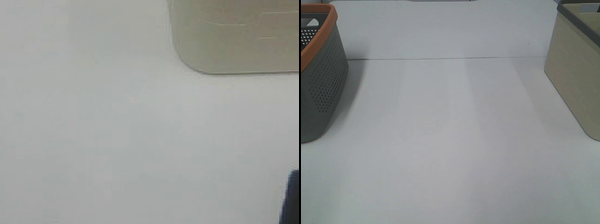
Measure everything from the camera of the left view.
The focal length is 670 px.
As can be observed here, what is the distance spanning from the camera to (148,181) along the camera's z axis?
0.389 meters

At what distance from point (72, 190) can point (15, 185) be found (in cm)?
3.3

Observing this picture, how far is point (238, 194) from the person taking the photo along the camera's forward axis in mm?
386

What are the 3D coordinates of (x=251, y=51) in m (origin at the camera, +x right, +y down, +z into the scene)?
(0.062, -0.038, 0.423)

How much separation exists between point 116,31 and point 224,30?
9.5cm

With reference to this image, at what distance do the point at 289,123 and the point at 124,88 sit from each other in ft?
0.341

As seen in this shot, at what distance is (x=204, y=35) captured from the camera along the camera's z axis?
413 millimetres

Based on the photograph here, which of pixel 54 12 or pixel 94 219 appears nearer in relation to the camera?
pixel 94 219

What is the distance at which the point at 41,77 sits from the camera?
1.440 ft

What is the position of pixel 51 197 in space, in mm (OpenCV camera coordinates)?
(-56, 49, 379)

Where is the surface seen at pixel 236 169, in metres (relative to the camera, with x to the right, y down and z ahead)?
(0.050, 0.033, 0.397)

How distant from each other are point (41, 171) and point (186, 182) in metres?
0.084

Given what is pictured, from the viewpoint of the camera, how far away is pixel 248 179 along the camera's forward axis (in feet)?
1.290

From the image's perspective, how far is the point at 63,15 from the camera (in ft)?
1.573

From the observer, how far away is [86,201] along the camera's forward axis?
0.378 metres

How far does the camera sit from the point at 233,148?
0.407 meters

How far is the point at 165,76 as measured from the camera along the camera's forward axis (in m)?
0.444

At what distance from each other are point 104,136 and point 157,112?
0.128 ft

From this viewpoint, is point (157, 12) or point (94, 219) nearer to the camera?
point (94, 219)

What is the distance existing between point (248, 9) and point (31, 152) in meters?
0.152
